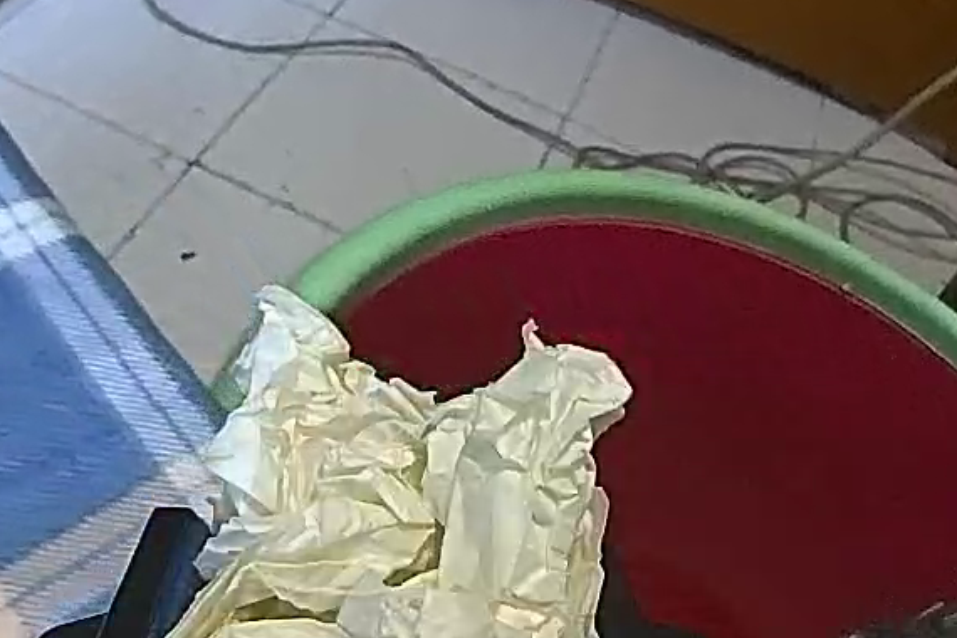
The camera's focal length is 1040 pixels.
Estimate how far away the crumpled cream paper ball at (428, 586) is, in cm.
10.5
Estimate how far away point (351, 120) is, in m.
1.083
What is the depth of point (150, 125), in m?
1.024
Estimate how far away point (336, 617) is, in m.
0.095
